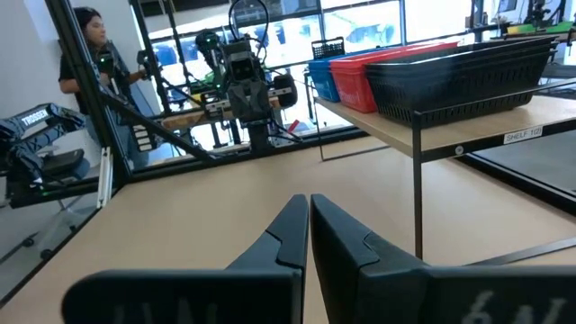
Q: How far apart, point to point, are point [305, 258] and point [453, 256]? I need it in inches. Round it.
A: 13
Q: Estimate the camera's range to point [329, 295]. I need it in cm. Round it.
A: 8
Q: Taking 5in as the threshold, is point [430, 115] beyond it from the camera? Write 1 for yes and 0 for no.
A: 1
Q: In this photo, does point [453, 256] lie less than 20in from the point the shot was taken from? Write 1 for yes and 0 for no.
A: 1
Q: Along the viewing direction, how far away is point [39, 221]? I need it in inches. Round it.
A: 85
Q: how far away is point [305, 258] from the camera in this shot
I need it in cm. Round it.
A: 6
